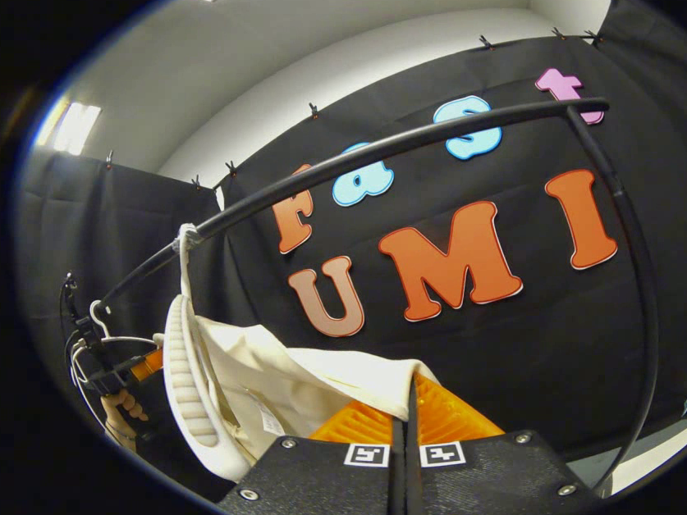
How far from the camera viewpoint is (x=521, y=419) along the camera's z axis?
2.034 ft

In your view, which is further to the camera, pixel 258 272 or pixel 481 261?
pixel 258 272

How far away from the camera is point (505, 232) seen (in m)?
0.636

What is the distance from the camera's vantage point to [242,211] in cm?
25.2

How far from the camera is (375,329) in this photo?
2.891 feet

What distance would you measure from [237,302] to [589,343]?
4.689ft

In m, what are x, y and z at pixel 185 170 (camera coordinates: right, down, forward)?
(-1.533, -0.878, 2.001)

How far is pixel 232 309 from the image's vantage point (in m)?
1.152

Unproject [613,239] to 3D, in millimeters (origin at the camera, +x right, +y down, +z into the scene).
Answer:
(773, -53, 451)

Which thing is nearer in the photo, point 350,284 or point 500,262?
point 500,262

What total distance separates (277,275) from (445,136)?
3.401ft

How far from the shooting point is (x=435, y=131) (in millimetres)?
194

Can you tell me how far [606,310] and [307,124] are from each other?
1.487 m

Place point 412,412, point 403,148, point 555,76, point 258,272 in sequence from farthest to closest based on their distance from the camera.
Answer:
1. point 258,272
2. point 555,76
3. point 403,148
4. point 412,412

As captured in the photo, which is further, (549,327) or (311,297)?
(311,297)

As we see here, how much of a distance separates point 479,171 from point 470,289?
1.368 ft

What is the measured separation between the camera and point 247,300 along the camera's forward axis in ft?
3.968

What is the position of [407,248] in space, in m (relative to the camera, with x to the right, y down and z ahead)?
(0.197, -0.030, 0.792)

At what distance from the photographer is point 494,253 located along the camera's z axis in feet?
2.130

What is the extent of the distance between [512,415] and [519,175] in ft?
3.157

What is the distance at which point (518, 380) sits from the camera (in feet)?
2.054

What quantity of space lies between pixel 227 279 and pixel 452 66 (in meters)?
1.508

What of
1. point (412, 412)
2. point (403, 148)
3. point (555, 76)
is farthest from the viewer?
point (555, 76)
